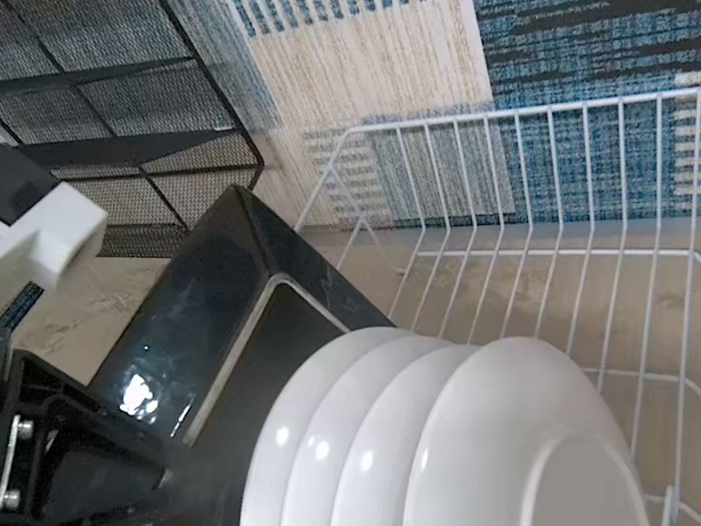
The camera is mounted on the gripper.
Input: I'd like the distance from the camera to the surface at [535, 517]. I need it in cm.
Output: The camera is 22.5 cm from the surface at [535, 517].
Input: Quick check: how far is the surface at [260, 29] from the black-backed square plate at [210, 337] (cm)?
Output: roughly 37.6 cm
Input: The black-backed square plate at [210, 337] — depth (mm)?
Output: About 270 mm.
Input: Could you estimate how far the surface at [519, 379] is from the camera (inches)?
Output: 10.1 in or so.
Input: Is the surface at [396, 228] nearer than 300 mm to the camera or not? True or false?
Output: false
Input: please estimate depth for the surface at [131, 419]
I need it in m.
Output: 0.232 m or so.
